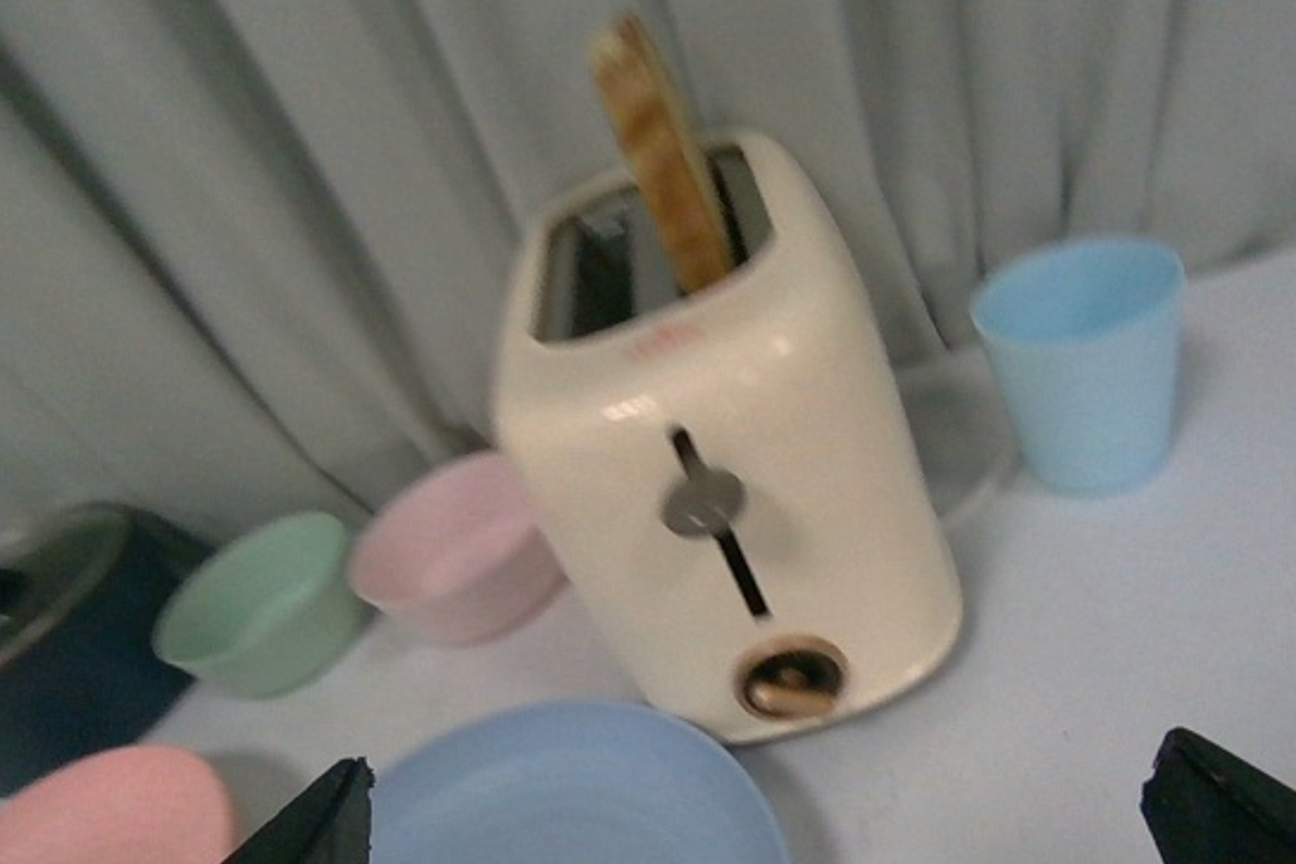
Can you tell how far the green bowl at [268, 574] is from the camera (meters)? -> 0.576 m from the camera.
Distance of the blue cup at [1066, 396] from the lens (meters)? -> The camera is 0.363 m from the blue cup at [1066, 396].
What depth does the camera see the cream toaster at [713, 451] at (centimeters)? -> About 27.8 cm.
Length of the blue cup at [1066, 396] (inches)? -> About 4.1 in.
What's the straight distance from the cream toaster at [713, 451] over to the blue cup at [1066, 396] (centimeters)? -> Best guess: 16.8 cm.
